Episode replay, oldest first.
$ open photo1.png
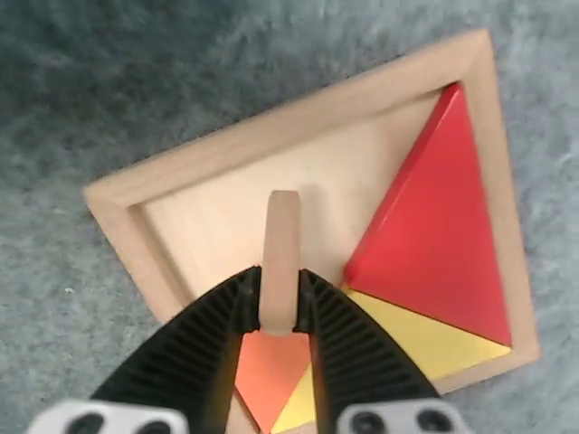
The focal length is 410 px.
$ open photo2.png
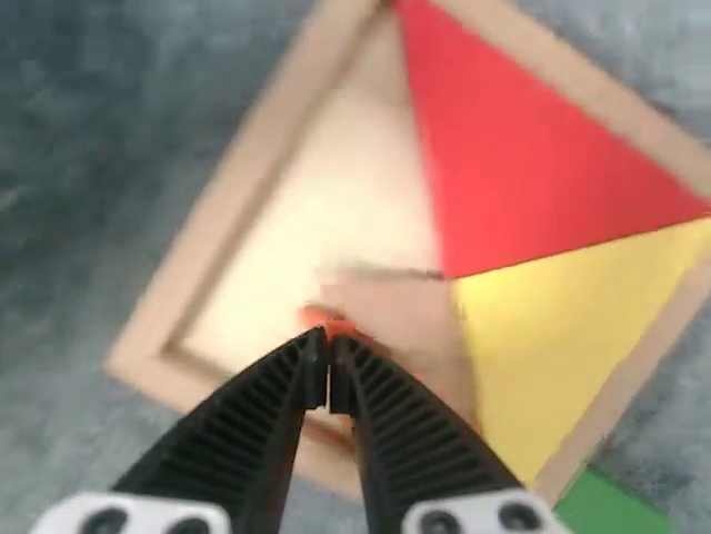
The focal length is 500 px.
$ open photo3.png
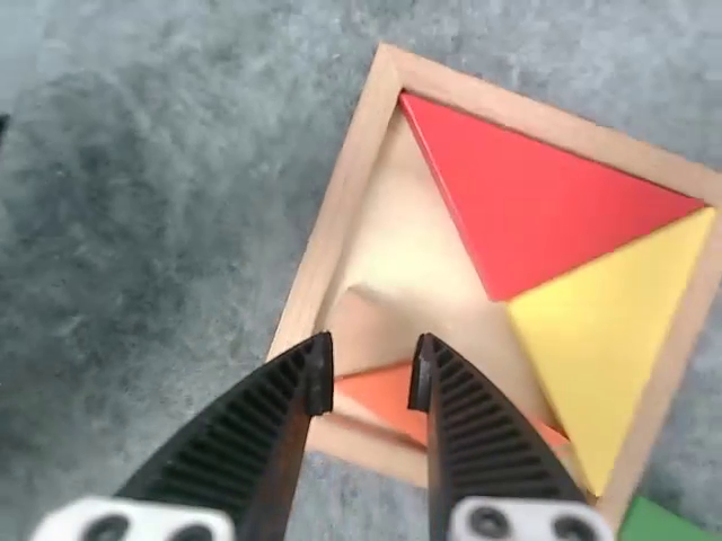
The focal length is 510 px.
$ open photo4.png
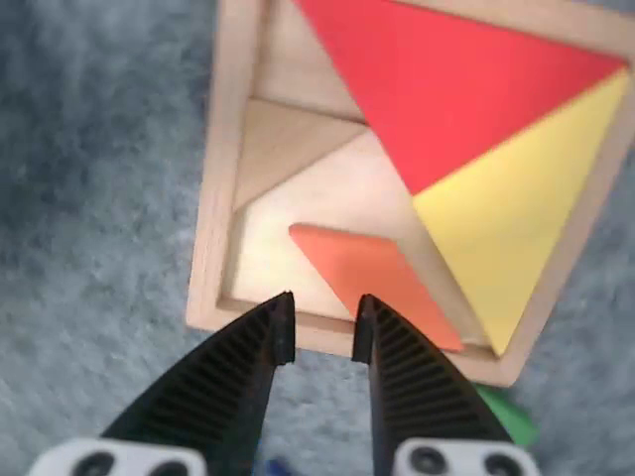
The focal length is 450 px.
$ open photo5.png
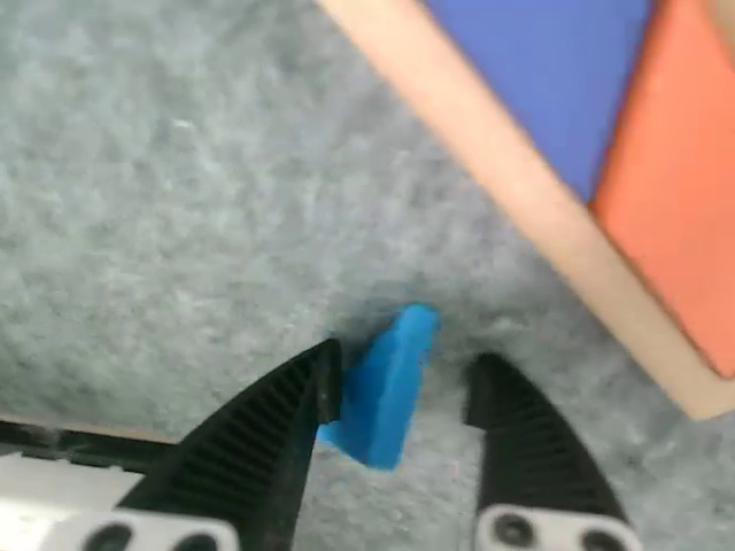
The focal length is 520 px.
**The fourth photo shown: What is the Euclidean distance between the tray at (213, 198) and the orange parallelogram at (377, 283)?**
0.060 m.

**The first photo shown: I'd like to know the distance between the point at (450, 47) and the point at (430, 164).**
0.033 m.

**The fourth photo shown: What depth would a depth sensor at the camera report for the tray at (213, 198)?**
0.140 m.

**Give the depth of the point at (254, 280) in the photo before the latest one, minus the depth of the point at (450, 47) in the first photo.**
0.040 m.

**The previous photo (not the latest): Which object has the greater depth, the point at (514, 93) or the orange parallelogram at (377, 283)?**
The orange parallelogram at (377, 283).

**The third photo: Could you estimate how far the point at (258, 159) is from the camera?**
0.154 m.

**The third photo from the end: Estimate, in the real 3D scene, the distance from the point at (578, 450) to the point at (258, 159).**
0.130 m.

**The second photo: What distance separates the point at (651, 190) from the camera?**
0.122 m.

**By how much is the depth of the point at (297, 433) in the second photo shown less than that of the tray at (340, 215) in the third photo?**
0.049 m.

